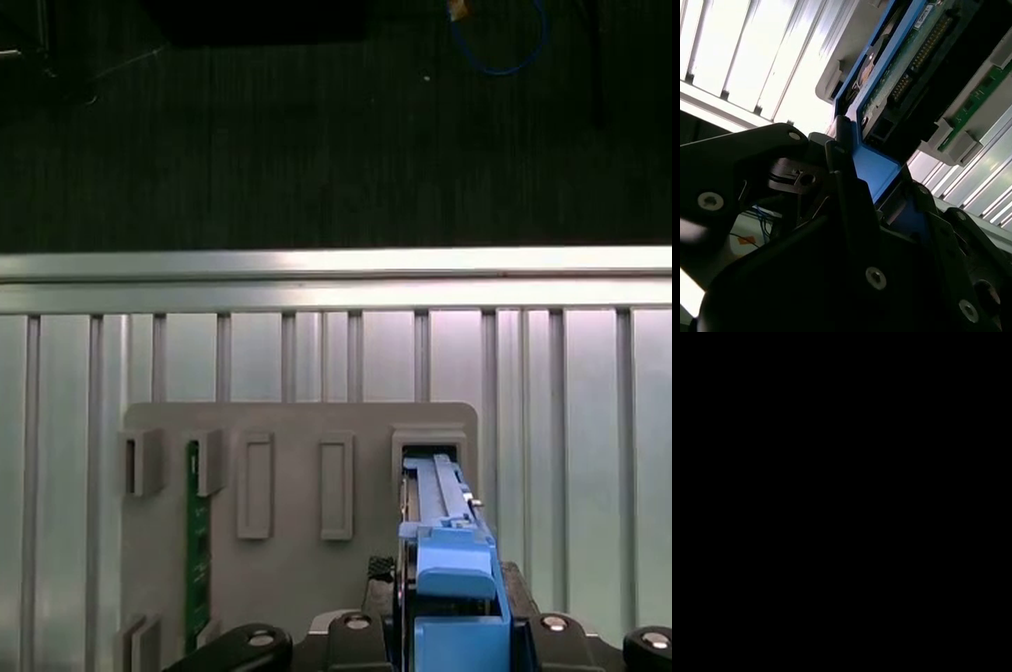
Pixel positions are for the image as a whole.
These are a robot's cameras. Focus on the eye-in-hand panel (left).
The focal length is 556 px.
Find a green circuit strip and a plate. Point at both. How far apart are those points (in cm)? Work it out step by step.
Green circuit strip: pixel (199, 537), depth ≈ 30.4 cm
Plate: pixel (297, 422), depth ≈ 31.9 cm
Offset in the image plane ≈ 8.1 cm
Depth offset = 31.9 - 30.4 = 1.5 cm
Total distance = sqrt(offset in the image plane^2 + depth offset^2) = sqrt(8.1^2 + 1.5^2) = 8.2 cm
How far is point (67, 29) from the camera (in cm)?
118.8
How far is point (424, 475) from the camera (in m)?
0.226
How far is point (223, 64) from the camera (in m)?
1.175
